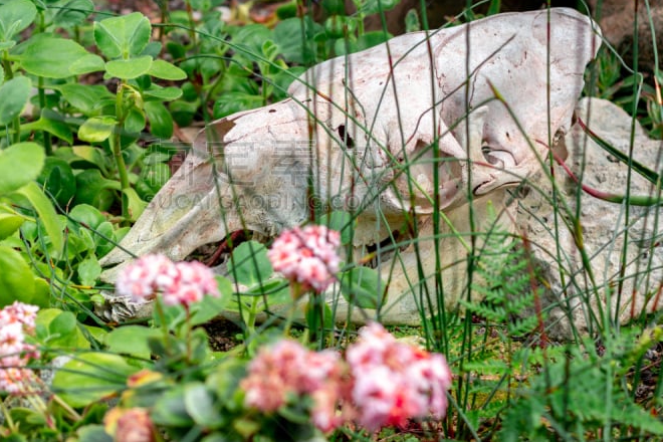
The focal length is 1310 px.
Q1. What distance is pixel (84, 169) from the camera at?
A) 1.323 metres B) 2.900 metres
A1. A

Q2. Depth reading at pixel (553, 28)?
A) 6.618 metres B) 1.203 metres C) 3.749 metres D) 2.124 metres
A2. B

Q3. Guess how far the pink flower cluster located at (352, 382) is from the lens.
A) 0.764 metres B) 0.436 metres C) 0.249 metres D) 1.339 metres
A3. A

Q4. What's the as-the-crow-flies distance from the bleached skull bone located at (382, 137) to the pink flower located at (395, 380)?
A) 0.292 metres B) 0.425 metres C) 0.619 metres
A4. B

